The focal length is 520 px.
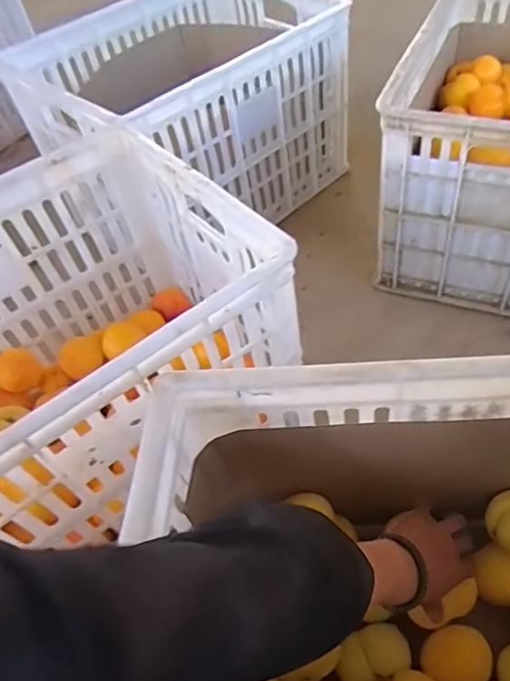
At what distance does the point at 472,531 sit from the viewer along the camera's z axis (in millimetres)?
588

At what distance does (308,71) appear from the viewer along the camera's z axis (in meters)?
0.95

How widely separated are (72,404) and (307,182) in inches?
30.26

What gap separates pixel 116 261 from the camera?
2.668 ft

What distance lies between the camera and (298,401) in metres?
0.43

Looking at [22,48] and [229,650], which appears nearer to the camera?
[229,650]

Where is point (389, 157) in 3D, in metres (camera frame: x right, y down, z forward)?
(0.189, -0.243, 0.721)

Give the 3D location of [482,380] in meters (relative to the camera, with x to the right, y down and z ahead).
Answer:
(0.185, 0.034, 0.394)

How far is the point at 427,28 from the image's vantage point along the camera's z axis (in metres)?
0.81

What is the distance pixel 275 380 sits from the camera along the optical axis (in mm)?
418

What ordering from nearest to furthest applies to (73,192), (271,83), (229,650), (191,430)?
(229,650) < (191,430) < (73,192) < (271,83)

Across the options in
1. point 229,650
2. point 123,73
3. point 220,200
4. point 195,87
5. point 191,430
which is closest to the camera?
point 229,650

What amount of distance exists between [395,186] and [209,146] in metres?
0.31

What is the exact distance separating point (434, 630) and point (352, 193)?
893 millimetres

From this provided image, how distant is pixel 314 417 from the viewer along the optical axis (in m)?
0.45

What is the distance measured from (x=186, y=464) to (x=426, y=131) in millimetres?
516

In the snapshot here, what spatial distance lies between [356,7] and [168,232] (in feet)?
6.34

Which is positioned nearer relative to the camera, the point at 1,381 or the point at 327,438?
the point at 327,438

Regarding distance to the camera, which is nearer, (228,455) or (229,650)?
(229,650)

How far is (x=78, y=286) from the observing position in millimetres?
801

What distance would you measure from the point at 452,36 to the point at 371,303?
48.7 cm

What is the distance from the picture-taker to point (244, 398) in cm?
43.5

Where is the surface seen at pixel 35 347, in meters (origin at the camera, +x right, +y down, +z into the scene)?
(-0.307, 0.019, 0.801)
